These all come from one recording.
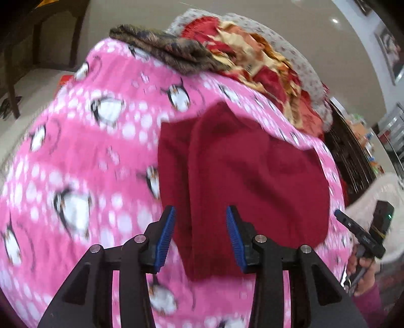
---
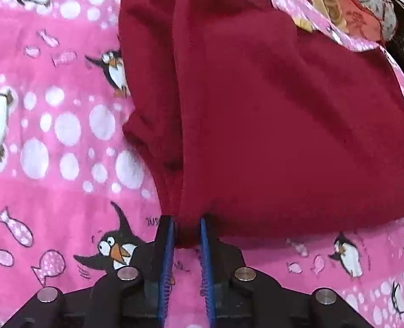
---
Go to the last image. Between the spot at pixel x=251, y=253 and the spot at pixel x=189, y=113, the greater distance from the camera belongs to the spot at pixel x=251, y=253.
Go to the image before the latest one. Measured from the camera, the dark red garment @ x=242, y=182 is 217 millimetres away.
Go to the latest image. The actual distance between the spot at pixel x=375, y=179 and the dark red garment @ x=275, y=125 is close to 126 millimetres.
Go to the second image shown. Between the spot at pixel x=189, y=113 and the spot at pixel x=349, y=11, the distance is 1029 millimetres.
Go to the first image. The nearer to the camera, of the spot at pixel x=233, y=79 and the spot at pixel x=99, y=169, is the spot at pixel x=99, y=169.
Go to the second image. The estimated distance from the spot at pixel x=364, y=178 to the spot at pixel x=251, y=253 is 122 millimetres.
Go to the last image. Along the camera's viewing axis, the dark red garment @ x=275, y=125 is 172 millimetres out.
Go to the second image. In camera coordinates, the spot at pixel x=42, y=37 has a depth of 158 millimetres.
